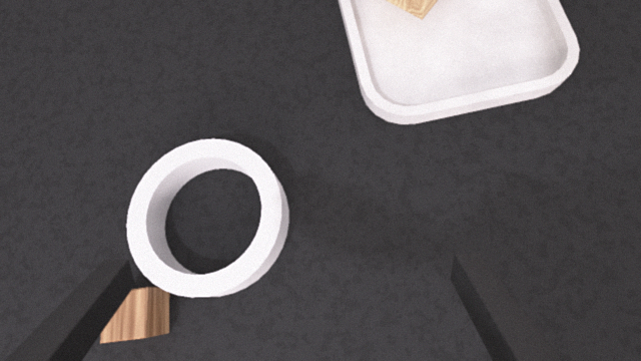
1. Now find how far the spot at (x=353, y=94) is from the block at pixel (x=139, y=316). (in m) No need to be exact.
0.20 meters
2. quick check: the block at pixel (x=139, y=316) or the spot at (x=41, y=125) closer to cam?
the block at pixel (x=139, y=316)
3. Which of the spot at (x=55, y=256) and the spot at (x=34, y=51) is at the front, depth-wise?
the spot at (x=55, y=256)
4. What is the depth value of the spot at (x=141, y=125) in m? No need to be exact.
0.28 meters
